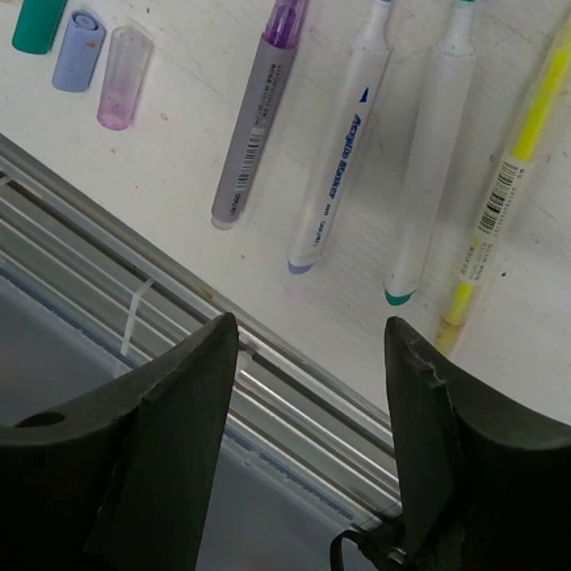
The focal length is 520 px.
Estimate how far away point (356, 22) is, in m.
0.15
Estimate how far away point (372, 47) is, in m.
0.15
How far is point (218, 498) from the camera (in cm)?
39.2
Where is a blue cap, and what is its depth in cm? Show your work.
Location: (84, 37)
Opposite edges: (69, 91), (90, 15)
Size in the image = sqrt((90 - 69)^2 + (91 - 15)^2) = 79 px
True size: about 3.1 cm
Distance from the camera = focal length * true size / size in the image = 520 * 3.1 / 79 = 20.4 cm
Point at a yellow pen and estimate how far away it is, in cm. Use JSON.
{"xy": [516, 162], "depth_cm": 15.0}
